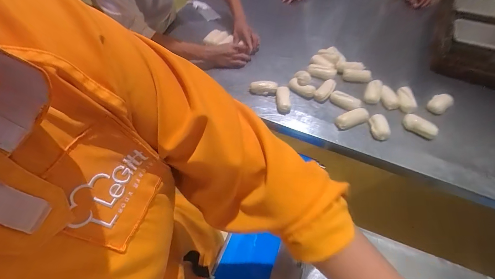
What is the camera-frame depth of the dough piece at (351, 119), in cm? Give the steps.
Opposite edges: (335, 125), (368, 112)
Physical size parallel to the image plane ≈ 10.0 cm
Size in the image = √((368 − 335)² + (125 − 112)²) = 35 px
Focal length ≈ 220 px
Depth = focal length × physical size / size in the image = 220 × 10.0 / 35 = 62.9 cm
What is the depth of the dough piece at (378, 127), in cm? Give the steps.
Opposite edges: (379, 114), (379, 140)
Physical size parallel to the image plane ≈ 7.5 cm
Size in the image = 140 − 114 = 26 px
Depth = focal length × physical size / size in the image = 220 × 7.5 / 26 = 63.5 cm
